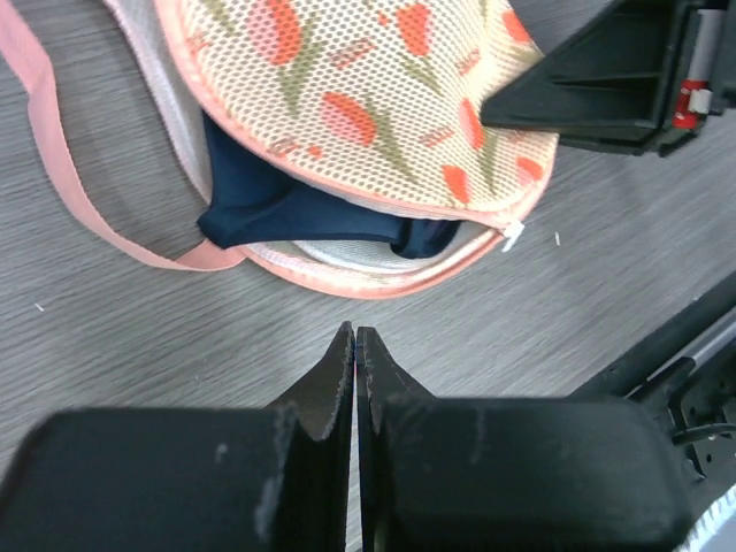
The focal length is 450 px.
So how far away from us is the spot at (559, 277) in this picture?
[A] 63.0 centimeters
[B] 13.7 centimeters
[C] 6.4 centimeters
[D] 29.4 centimeters
Answer:
D
Quick check: how far is the spot at (413, 393) from the spot at (145, 483)?
[A] 15.5 centimeters
[B] 6.3 centimeters
[C] 9.9 centimeters
[D] 24.2 centimeters
Answer:
B
From the spot at (242, 231), how far is the spot at (649, 276)?
[A] 19.9 centimeters
[B] 30.0 centimeters
Answer:
B
Camera distance of the spot at (598, 381)?
[A] 51.8 centimeters
[B] 30.9 centimeters
Answer:
B
What's the distance from my viewpoint to the spot at (145, 483)?
[A] 3.0 centimeters
[B] 1.5 centimeters
[C] 6.2 centimeters
Answer:
A
What's the camera depth reading for the spot at (649, 276)?
[A] 70.0 centimeters
[B] 32.8 centimeters
[C] 149.1 centimeters
[D] 317.6 centimeters
Answer:
B
